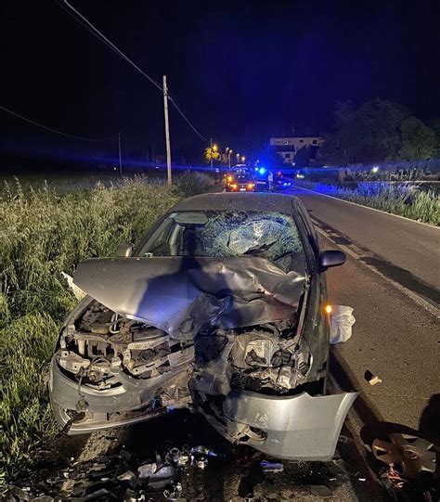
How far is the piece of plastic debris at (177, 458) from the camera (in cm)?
267.8
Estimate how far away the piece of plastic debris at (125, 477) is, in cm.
247.3
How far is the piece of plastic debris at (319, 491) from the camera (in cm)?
243.9
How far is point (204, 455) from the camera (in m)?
2.74
